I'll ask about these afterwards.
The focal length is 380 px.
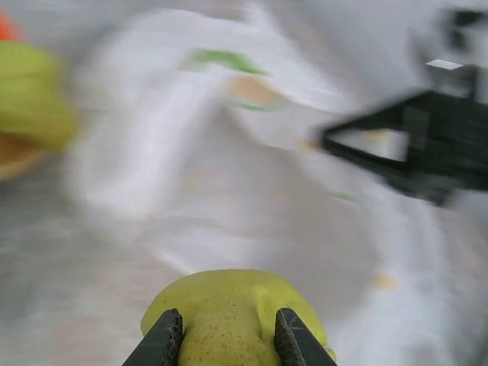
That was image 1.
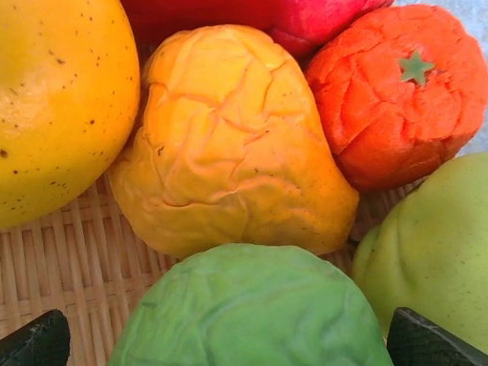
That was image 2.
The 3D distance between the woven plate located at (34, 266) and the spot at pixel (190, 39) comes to 86 millimeters.
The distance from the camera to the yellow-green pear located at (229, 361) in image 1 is 76 millimeters.
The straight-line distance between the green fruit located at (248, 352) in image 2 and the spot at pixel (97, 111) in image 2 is 57 millimeters.
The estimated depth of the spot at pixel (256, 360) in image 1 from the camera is 78 millimeters.
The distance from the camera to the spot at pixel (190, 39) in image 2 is 94 millimeters.
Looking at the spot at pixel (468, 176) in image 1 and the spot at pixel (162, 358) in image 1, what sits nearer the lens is the spot at pixel (162, 358) in image 1.
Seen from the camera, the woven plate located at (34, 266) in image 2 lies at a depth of 116 millimeters.
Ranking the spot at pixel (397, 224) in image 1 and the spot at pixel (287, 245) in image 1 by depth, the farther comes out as the spot at pixel (397, 224) in image 1.
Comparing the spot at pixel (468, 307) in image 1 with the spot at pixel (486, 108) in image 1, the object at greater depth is the spot at pixel (468, 307) in image 1.
